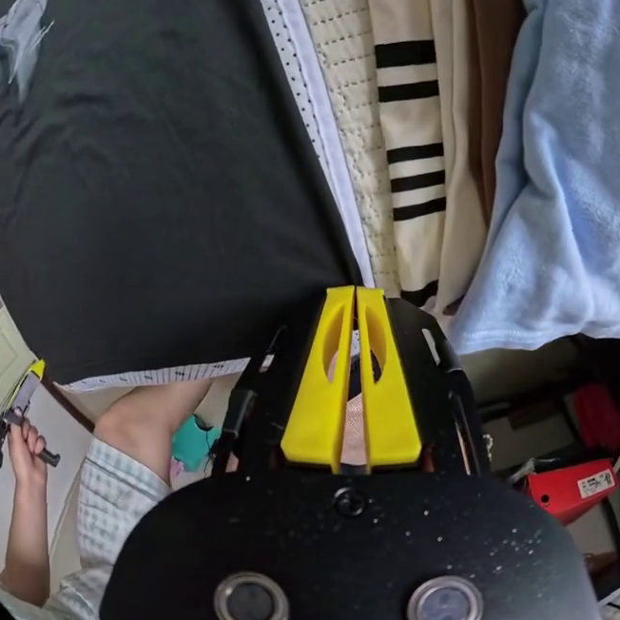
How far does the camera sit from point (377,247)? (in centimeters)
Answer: 20
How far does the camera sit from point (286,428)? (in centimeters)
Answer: 7
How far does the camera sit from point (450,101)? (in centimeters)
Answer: 12
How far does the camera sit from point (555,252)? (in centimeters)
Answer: 11
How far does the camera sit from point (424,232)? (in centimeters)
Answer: 17
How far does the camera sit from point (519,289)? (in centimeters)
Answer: 13
